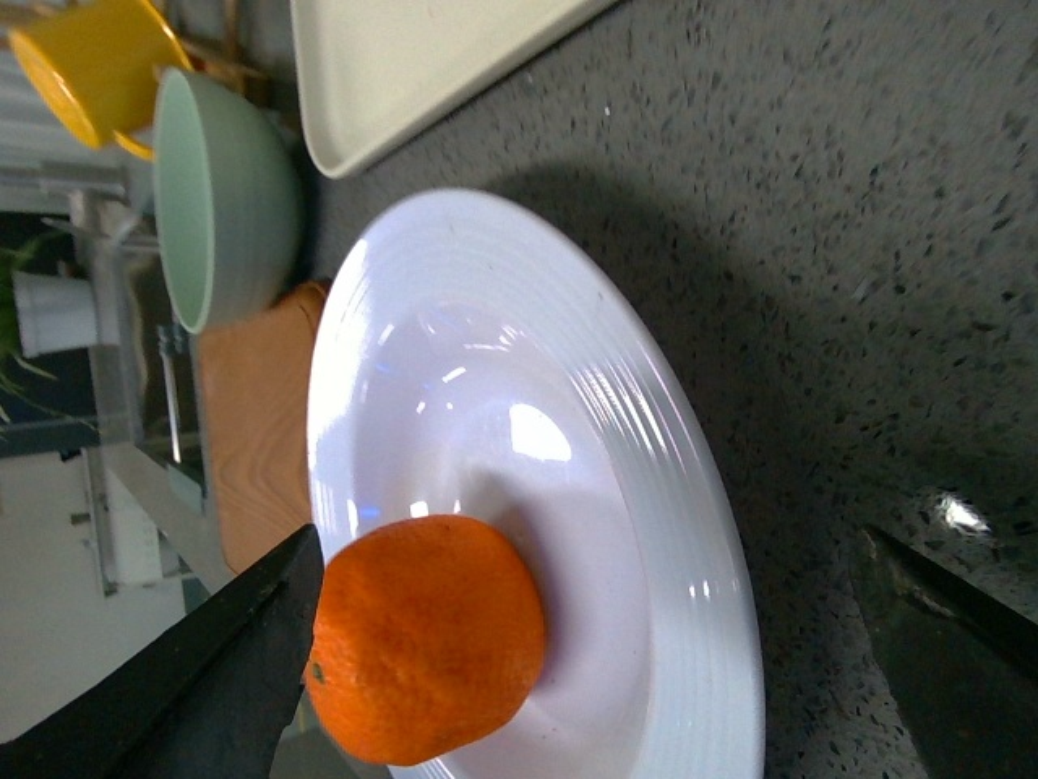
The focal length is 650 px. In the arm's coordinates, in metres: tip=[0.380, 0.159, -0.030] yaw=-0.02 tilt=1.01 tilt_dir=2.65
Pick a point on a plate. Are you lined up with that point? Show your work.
Plate: at (681, 537)
Spot straight below the gripper: (692, 511)
Offset right in the image ~ -0.003 m
Offset up in the image ~ -0.006 m
Image right, in the arm's axes = (cos(yaw), sin(yaw)) = (cos(-0.02), sin(-0.02)) = (1.000, -0.020)
Image up, in the arm's axes = (-sin(yaw), cos(yaw)) = (0.020, 1.000)
Move = offset right * image right + offset up * image up = -0.003 * (1.000, -0.020) + (-0.006) * (0.020, 1.000) = (-0.003, -0.006) m
Target = tip + move = (0.380, 0.159) + (-0.003, -0.006) = (0.377, 0.153) m
Length of the move = sqrt((-0.003)**2 + (-0.006)**2) = 0.007 m
Lined up (within 0.02 m)? 0.007 < 0.02, so yes
